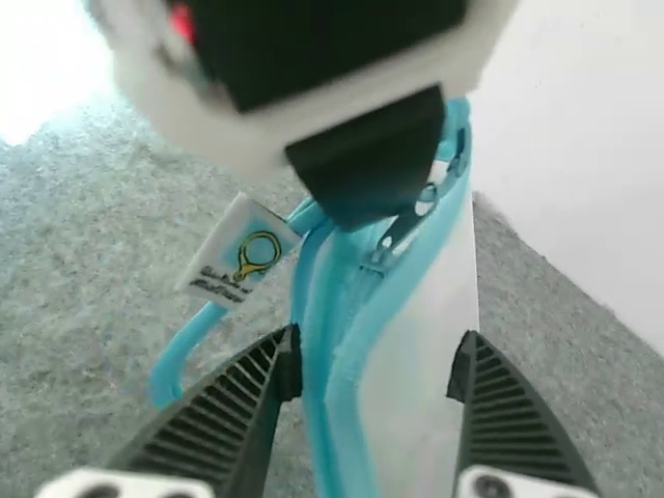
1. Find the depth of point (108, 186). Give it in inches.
I'd say 13.7 in.
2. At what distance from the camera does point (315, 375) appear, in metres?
Roughly 0.148 m.
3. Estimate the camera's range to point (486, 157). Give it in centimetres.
Estimated at 46.0 cm.
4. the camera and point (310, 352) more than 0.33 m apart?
No.
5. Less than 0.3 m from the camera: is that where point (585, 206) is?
No.
